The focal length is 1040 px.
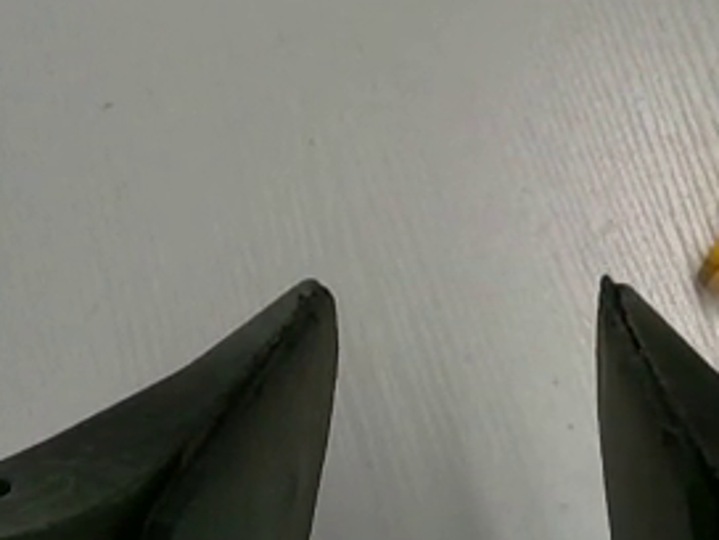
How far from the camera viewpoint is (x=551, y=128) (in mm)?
329

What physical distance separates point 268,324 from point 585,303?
0.208 metres

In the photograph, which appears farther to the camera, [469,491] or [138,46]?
[138,46]

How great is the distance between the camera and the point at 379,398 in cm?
32.6

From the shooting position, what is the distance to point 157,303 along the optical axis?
346 millimetres

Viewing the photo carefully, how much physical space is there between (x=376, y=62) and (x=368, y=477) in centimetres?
13.4

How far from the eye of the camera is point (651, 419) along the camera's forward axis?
3.80 inches

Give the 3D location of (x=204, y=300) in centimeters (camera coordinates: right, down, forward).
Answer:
(-4.8, 0.9, 34.3)

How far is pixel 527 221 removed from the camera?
0.326m

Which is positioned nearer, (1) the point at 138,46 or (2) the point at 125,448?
(2) the point at 125,448

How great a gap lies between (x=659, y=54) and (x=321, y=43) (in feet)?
0.371

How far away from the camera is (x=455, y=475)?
31.8cm

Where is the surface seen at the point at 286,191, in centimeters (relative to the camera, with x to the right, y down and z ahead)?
(-2.3, -2.6, 34.4)

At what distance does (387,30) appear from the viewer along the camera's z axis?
346 millimetres

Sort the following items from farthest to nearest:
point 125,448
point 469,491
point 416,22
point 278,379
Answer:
1. point 416,22
2. point 469,491
3. point 278,379
4. point 125,448

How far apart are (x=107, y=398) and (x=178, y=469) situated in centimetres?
26.6

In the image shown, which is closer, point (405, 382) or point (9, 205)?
point (405, 382)

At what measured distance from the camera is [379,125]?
341 millimetres

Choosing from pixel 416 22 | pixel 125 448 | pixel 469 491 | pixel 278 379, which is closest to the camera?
pixel 125 448

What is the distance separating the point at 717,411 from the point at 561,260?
0.753 feet

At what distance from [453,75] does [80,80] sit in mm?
128

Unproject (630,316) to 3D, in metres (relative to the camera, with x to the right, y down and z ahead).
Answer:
(0.034, 0.006, 0.127)

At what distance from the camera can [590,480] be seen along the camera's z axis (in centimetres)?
30.9
